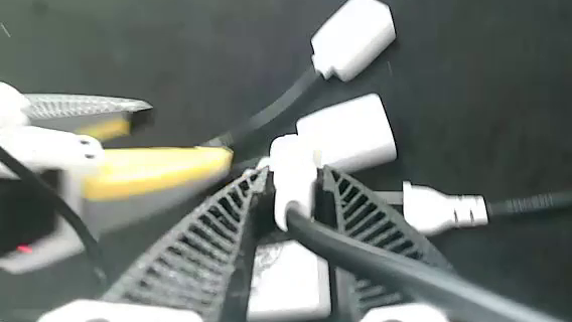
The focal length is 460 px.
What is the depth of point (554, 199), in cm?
20.9
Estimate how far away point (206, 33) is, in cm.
33.7
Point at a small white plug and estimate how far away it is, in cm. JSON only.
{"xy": [430, 211], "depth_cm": 22.0}
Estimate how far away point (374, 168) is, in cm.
24.2
